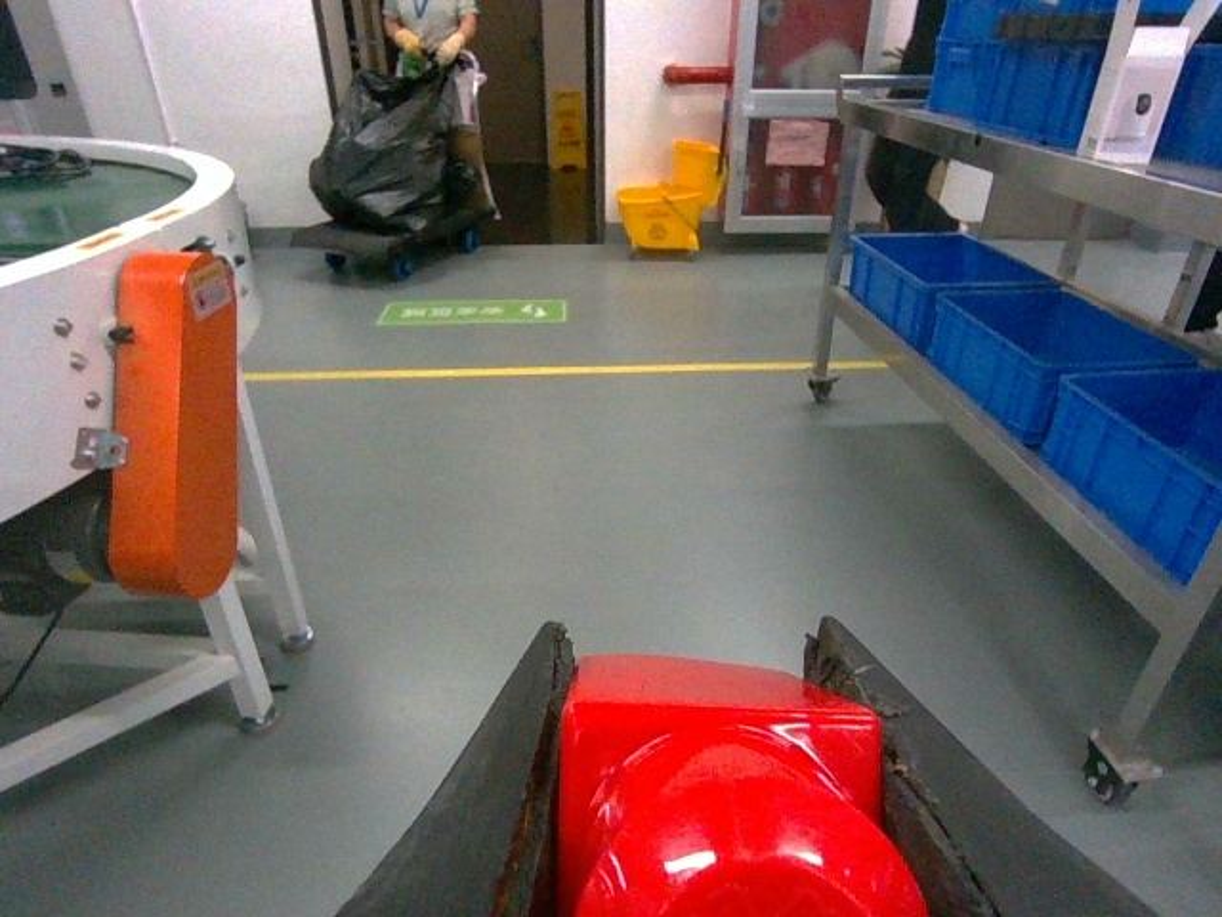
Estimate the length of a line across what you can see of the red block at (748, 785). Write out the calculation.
Real size: about 2.9 cm
Opposite edges: (560, 785), (881, 785)
Size in pixels = 881 - 560 = 321 px
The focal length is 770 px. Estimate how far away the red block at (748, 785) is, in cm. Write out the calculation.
Depth = focal length * real size / size in pixels = 770 * 2.9 / 321 = 7.0 cm
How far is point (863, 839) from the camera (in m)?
0.063
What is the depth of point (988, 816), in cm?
6.7
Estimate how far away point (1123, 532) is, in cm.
121.1
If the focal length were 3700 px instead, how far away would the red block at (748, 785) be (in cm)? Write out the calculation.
Depth = focal length * real size / size in pixels = 3700 * 2.9 / 321 = 33.4 cm
